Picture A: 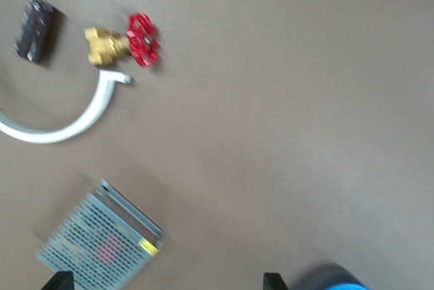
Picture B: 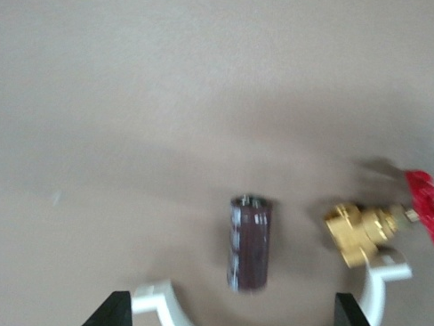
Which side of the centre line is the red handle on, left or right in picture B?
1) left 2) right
2
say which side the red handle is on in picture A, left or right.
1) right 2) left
2
